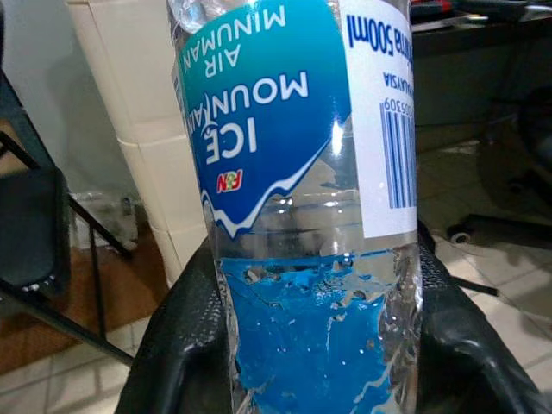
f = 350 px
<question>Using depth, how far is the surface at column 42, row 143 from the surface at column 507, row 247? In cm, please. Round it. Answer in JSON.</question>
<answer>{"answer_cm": 136}</answer>
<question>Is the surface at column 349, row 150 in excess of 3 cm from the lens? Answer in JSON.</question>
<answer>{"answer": true}</answer>
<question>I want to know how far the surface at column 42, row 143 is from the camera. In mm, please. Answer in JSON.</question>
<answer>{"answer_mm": 915}</answer>
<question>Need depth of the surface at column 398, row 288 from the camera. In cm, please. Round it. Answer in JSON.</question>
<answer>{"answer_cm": 6}</answer>
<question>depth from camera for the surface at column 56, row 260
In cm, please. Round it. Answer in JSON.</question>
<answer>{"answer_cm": 60}</answer>
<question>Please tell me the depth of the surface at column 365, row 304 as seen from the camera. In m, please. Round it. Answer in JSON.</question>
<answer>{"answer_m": 0.06}</answer>
